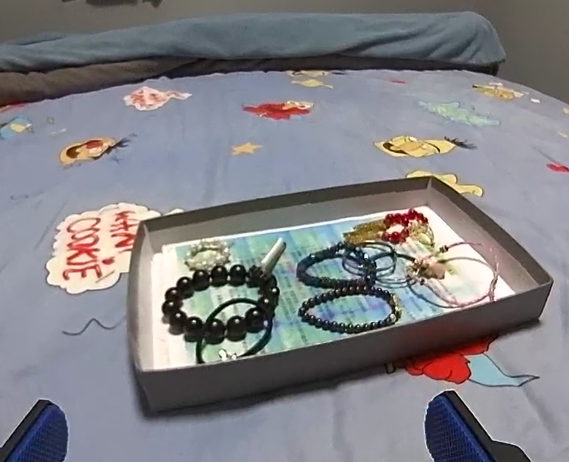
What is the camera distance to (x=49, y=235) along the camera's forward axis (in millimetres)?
423

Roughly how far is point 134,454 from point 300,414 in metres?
0.10

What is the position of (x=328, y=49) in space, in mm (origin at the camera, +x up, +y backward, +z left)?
(494, -1152, -124)

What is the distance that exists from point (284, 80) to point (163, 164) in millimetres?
538

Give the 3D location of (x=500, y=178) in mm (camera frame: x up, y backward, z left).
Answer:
(72, -532, -280)

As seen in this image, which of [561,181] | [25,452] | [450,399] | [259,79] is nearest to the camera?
[25,452]

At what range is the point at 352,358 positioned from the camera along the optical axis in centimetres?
26.0

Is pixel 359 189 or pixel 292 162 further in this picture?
pixel 292 162

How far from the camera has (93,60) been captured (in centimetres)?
102.9

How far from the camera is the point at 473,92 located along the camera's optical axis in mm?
963

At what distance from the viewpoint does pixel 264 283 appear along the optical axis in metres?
0.34

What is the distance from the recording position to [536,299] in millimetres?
288

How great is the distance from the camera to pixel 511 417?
0.744 feet

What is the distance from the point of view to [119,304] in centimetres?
33.0

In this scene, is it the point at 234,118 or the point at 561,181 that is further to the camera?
the point at 234,118

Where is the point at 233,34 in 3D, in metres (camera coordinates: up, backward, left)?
(0.530, -1.120, 0.127)

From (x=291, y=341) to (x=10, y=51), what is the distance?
3.838ft

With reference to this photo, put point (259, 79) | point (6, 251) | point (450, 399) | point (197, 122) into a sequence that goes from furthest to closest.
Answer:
point (259, 79) → point (197, 122) → point (6, 251) → point (450, 399)

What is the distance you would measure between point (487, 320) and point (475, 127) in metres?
0.54

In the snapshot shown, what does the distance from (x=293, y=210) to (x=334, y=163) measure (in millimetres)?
177

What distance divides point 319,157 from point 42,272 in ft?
1.23

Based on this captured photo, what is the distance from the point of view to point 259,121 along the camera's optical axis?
74.5 centimetres
